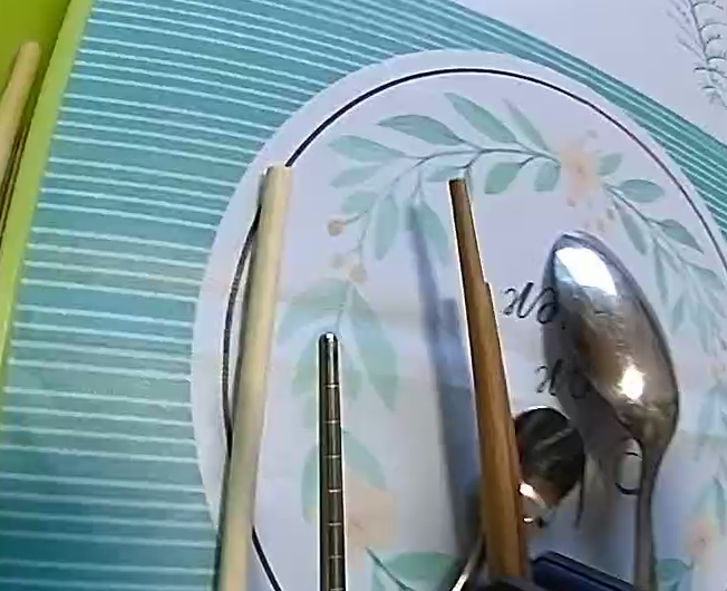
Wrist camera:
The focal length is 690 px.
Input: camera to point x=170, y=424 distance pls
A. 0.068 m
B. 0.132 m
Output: B
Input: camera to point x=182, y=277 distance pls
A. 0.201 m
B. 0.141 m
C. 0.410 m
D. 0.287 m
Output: B
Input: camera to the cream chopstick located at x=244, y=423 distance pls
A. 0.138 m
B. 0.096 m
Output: A
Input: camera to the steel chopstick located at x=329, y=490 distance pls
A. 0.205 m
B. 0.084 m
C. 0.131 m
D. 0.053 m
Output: C
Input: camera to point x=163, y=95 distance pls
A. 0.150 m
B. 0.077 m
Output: A
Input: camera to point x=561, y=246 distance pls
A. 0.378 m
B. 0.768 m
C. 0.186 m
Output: C
